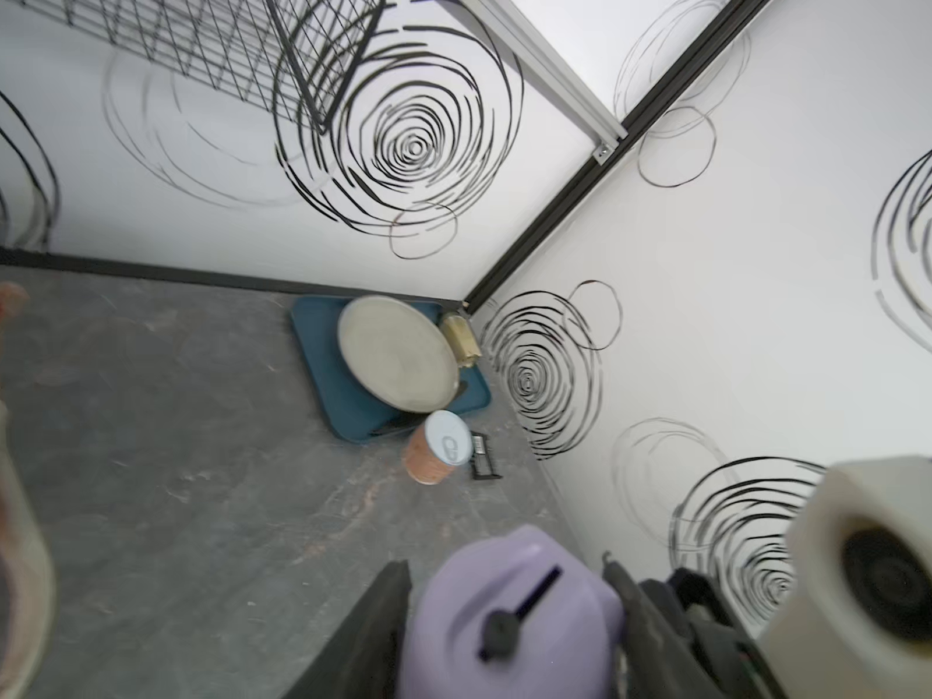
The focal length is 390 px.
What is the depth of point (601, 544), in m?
0.718
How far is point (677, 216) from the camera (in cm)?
62.3
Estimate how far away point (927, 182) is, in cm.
45.3
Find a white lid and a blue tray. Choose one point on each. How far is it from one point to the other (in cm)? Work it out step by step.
White lid: pixel (437, 447), depth ≈ 50.5 cm
Blue tray: pixel (323, 362), depth ≈ 52.3 cm
Offset in the image plane ≈ 18.6 cm
Depth offset = 52.3 - 50.5 = 1.8 cm
Distance = sqrt(offset in the image plane^2 + depth offset^2) = sqrt(18.6^2 + 1.8^2) = 18.7 cm
